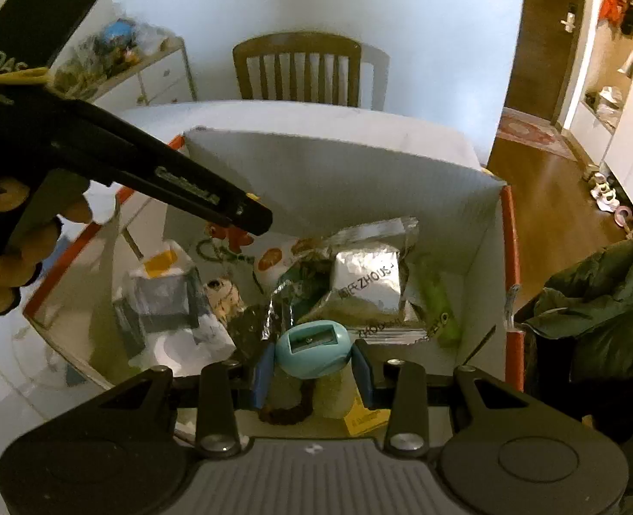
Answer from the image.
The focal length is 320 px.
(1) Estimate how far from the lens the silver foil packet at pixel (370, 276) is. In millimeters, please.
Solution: About 202 mm.
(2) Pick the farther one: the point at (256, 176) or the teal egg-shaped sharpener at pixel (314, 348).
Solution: The point at (256, 176).
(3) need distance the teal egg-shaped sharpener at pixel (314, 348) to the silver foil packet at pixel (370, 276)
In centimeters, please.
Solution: About 9.1 cm.
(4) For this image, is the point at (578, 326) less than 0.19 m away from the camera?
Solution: No.
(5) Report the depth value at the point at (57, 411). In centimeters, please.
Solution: About 19.6 cm.
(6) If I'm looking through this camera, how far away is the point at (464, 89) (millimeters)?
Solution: About 984 mm.
